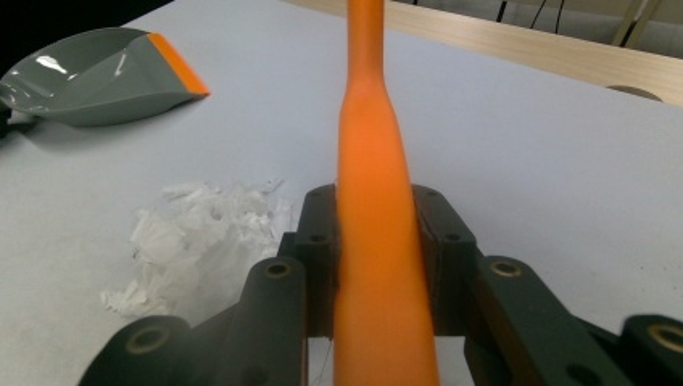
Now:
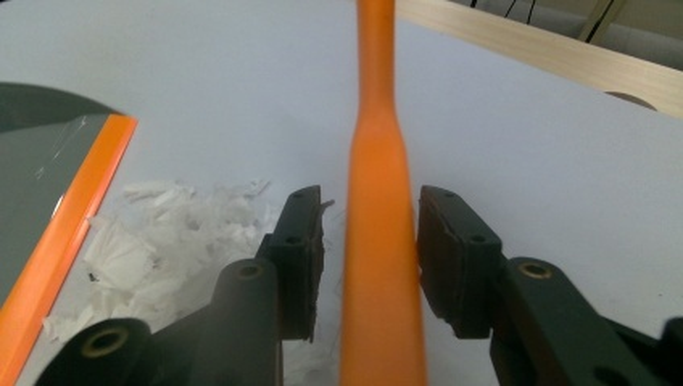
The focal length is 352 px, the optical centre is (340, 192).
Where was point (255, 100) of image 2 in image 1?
[273, 110]
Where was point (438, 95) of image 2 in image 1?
[438, 98]
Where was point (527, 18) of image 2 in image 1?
[555, 25]
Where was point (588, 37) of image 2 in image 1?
[624, 38]
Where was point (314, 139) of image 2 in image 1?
[323, 140]
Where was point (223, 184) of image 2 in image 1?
[242, 180]
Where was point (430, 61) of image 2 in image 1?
[432, 68]
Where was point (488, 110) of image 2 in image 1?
[484, 108]
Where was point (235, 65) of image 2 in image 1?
[258, 81]
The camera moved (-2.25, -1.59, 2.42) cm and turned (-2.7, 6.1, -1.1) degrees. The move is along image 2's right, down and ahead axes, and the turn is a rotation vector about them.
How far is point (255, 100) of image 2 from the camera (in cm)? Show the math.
In image 1: (273, 110)
Lens distortion: small
Corrected for the turn = (273, 110) rotated by (2.7, -6.1, 1.1) degrees = (234, 88)
Disparity in x = 234 - 255 = -21 px
Pixels from centre = 234 - 340 = -106 px
Depth = (focal length * move right - pixels from centre * move ahead) / disparity = (352 * (-2.25) - (-106) * 2.42) / (-21) = (-792 - (-256.52)) / (-21) = -535.48 / (-21) = 25.5 cm
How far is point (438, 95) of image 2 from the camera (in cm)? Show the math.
In image 1: (438, 98)
Lens distortion: small
Corrected for the turn = (438, 98) rotated by (2.7, -6.1, 1.1) degrees = (402, 84)
Disparity in x = 402 - 438 = -36 px
Pixels from centre = 402 - 340 = 62 px
Depth = (focal length * move right - pixels from centre * move ahead) / disparity = (352 * (-2.25) - 62 * 2.42) / (-36) = (-792 - 150.04) / (-36) = -942.04 / (-36) = 26.2 cm
